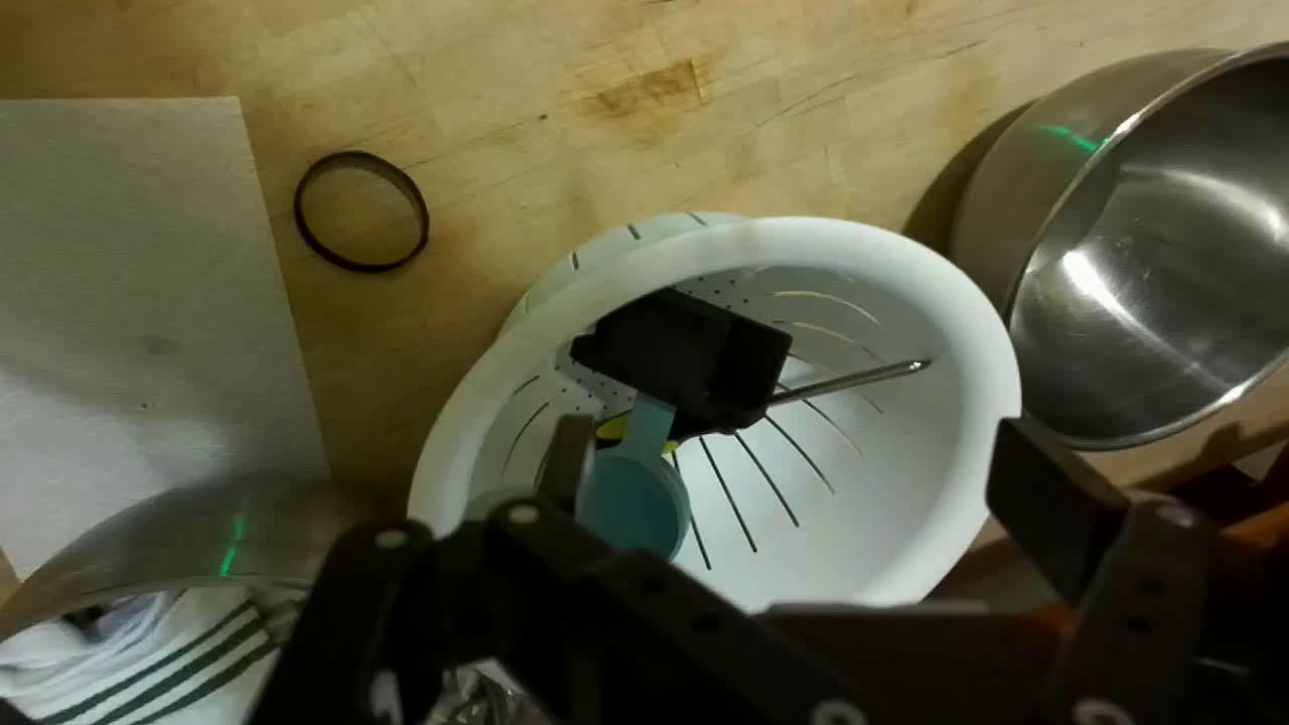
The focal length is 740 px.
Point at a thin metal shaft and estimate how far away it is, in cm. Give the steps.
Location: (892, 371)
Endpoints: (770, 400), (929, 362)
Apparent span = √((929 − 770)² + (400 − 362)²) = 163 px
Real span ≈ 8.1 cm
Depth = focal length × real span / apparent span = 740 × 8.1 / 163 = 36.8 cm
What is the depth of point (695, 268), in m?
0.249
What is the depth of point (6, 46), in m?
0.304
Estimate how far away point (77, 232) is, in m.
0.339
